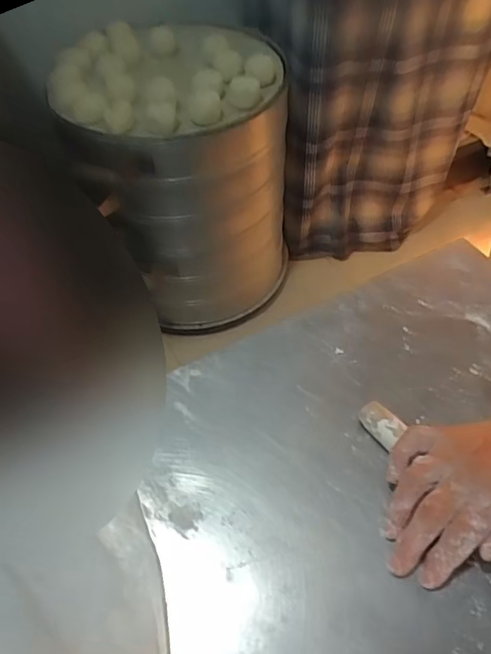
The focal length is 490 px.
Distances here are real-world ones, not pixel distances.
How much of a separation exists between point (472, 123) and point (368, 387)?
1691 millimetres

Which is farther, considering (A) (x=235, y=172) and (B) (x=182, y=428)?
(A) (x=235, y=172)

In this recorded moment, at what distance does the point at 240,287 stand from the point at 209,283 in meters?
0.10

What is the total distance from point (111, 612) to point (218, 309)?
1135mm

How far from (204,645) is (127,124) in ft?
3.42

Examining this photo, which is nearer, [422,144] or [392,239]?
[422,144]

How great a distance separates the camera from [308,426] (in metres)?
0.43

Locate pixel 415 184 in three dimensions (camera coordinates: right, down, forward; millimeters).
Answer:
(547, -456, 1573)

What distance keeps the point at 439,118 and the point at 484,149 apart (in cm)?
49.0

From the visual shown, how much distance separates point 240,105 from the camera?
1065mm

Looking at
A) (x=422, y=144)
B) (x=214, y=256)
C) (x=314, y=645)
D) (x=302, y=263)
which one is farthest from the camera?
(x=302, y=263)

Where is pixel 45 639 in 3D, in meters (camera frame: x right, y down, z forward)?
(-0.134, 0.210, 0.328)

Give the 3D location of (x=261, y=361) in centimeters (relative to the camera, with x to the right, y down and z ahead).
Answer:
(1.5, 3.3, 46.9)

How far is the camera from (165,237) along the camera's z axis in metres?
1.21

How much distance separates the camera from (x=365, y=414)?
41.2 centimetres

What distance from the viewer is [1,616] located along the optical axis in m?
0.34

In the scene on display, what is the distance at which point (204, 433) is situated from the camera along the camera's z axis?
0.43 m

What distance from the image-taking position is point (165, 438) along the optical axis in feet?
1.42

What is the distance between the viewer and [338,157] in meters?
1.47

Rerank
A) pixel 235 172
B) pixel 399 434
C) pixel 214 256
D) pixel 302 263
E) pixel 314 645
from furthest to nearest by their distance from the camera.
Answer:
pixel 302 263
pixel 214 256
pixel 235 172
pixel 399 434
pixel 314 645

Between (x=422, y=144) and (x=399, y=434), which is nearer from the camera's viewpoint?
(x=399, y=434)

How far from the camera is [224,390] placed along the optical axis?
0.45 meters

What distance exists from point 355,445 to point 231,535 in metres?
0.13
